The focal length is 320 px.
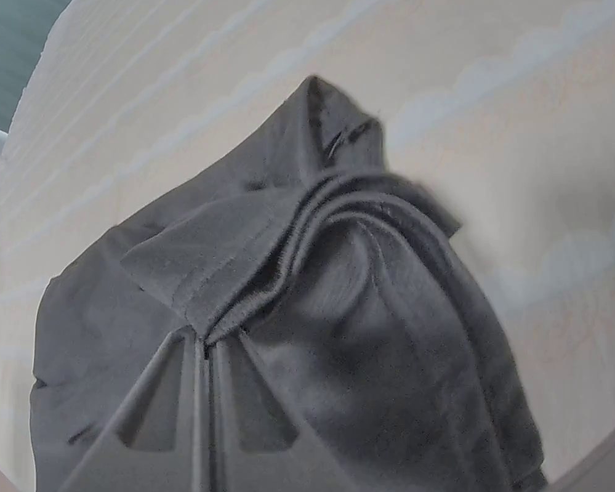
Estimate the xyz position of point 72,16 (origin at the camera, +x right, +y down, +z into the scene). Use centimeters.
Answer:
(-69.6, -69.8, 63.0)

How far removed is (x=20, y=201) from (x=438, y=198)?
0.584 m

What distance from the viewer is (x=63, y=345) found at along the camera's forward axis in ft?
0.601

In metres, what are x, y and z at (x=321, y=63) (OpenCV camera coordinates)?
(0.013, -0.097, 0.160)

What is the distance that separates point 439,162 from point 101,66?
0.446 m

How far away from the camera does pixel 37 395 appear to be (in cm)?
18.0

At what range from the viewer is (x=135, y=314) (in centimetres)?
16.2

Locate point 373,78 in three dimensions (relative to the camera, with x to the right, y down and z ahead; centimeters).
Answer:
(3.6, -7.8, 14.5)

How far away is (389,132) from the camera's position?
0.139m

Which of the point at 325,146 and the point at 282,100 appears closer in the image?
the point at 325,146

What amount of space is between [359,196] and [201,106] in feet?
0.483

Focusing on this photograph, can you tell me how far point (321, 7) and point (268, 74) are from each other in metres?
0.055

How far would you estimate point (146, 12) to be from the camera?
0.302 metres

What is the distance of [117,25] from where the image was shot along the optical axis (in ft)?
1.144

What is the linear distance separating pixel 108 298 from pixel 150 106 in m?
0.171

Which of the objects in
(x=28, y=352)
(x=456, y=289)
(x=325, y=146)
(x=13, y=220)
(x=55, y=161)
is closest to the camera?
(x=456, y=289)

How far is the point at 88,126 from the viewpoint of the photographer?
0.990ft

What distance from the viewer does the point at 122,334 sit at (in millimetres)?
162

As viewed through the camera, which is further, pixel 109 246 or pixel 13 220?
pixel 13 220

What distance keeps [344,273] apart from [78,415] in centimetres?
17.5

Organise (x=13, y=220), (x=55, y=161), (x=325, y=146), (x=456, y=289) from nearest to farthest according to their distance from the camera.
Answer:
(x=456, y=289) → (x=325, y=146) → (x=55, y=161) → (x=13, y=220)

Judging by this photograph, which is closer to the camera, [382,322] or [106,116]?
[382,322]

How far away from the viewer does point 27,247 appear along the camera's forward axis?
1.054ft
